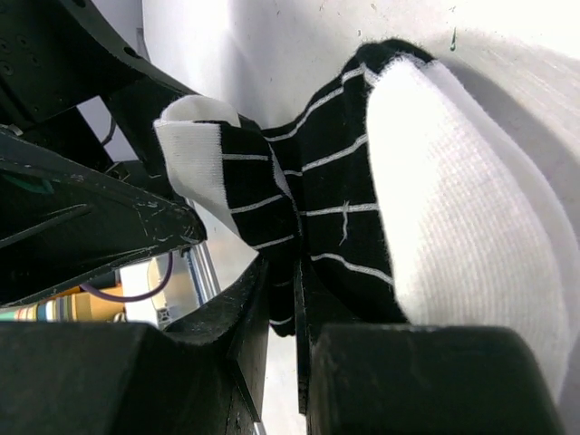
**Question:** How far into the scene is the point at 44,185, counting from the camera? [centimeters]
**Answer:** It's roughly 11.3 cm from the lens.

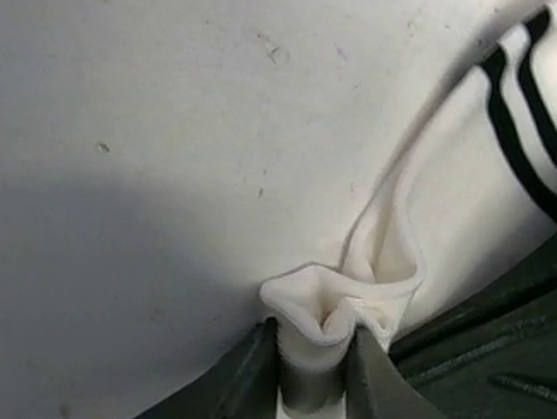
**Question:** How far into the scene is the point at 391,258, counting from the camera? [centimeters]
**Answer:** It's roughly 15.6 cm from the lens.

